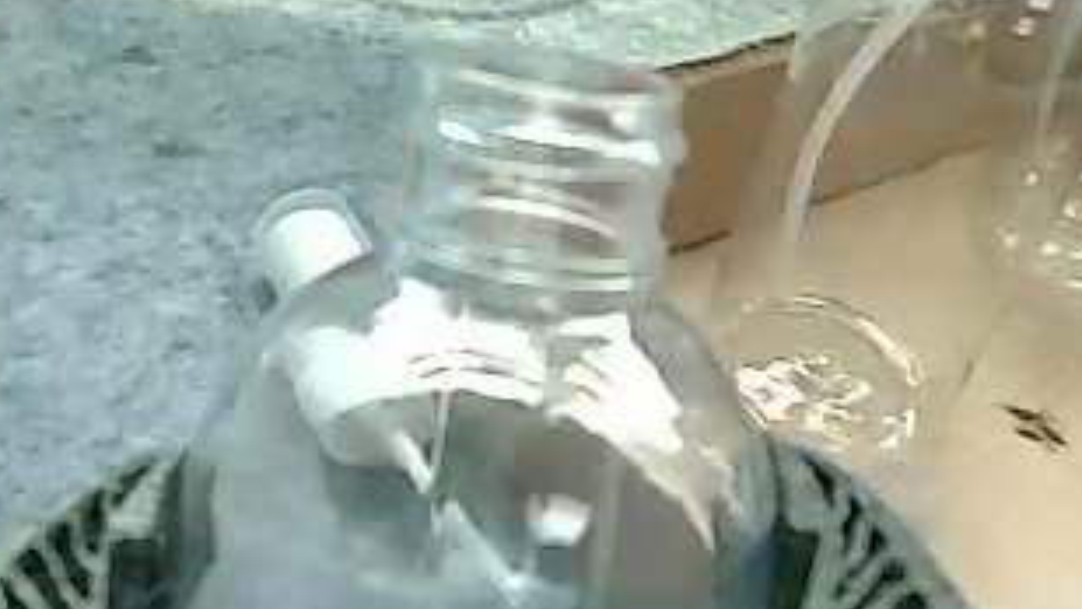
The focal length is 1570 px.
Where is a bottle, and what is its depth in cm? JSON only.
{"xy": [484, 484], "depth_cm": 9.8}
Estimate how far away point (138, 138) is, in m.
0.286
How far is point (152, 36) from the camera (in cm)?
30.7
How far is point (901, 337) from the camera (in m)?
0.231
